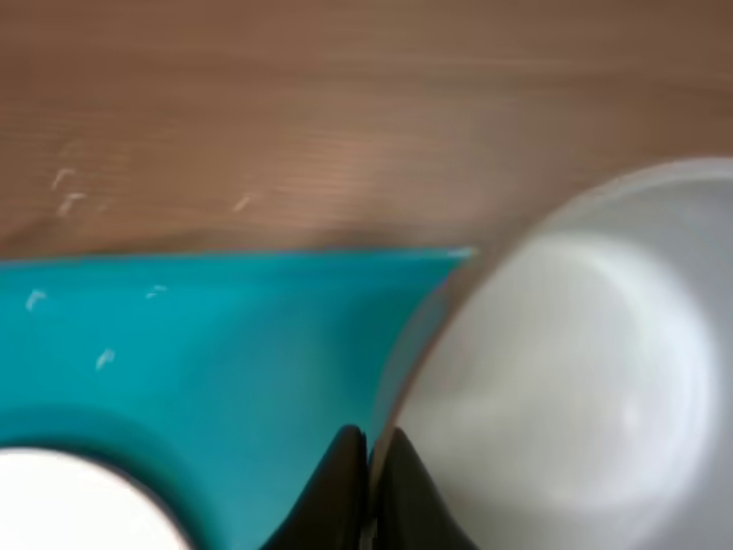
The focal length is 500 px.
Does the gap between the lens and the white bowl at (603, 367) exceed 2.8 inches?
Yes
Give me the range from the camera to the teal tray at (191, 352).
10.2 inches
Give me the direct distance from the white bowl at (603, 367) to the teal tray at (191, 352).
8.0 inches
I need the actual distance from the spot at (255, 171) to the spot at (301, 87), not the on-screen one.
2.0 inches
What's the distance between the spot at (127, 29) and the spot at (103, 237)?
4.4 inches
Out of the spot at (255, 171) and the spot at (400, 477), which is closer in?
The spot at (400, 477)
